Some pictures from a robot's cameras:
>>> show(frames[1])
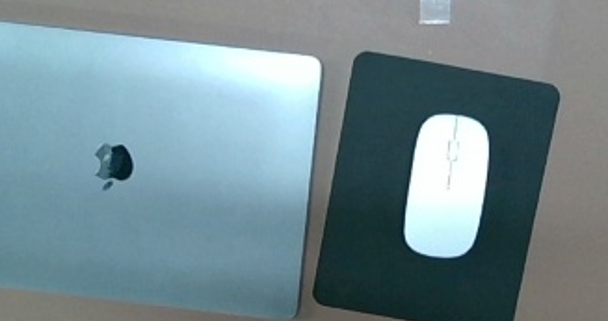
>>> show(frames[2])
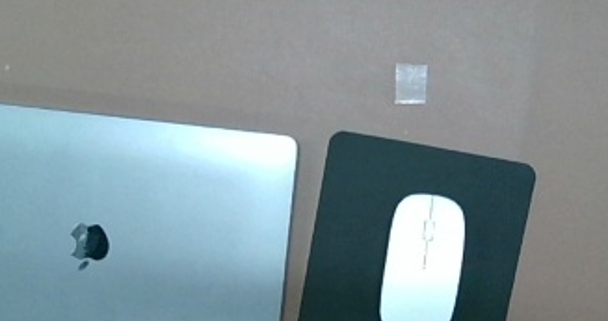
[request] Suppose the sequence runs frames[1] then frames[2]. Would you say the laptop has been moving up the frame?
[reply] no
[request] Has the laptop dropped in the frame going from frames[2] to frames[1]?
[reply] no
